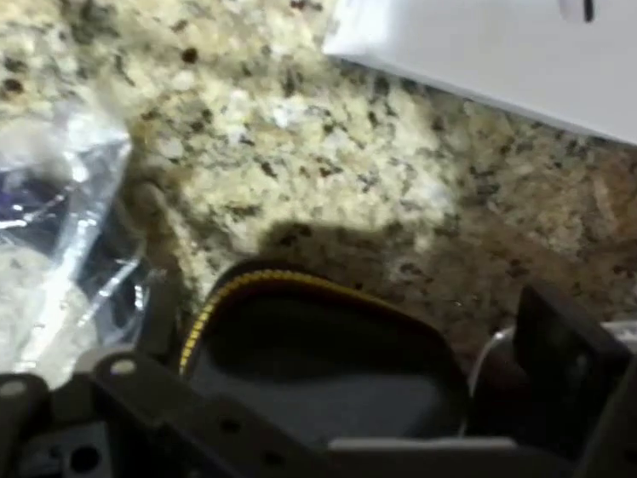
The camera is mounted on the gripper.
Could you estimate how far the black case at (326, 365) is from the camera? About 0.195 metres
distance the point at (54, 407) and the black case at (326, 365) About 0.103 metres
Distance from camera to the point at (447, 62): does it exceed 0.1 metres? Yes
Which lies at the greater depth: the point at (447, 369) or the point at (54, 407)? The point at (447, 369)
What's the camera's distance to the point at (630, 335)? About 0.296 metres
